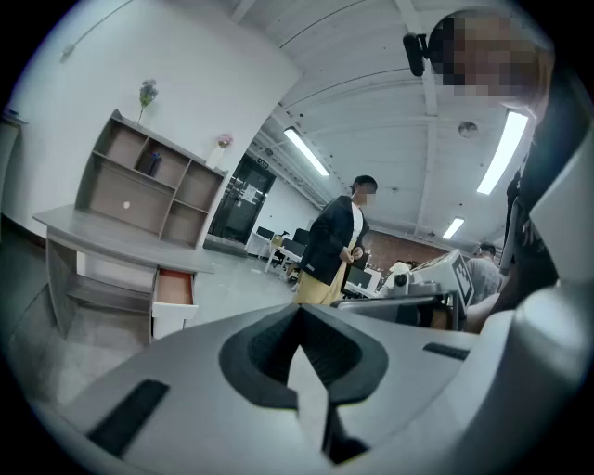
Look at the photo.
1. What's the depth to the spot at (208, 184)? Use centimetres.
74
2. What's the depth to the spot at (197, 289)? Use centimetres.
132
3. What's the depth to the spot at (236, 257)? Use centimetres.
314
4. What's the depth to the spot at (269, 146)? Use centimetres.
235
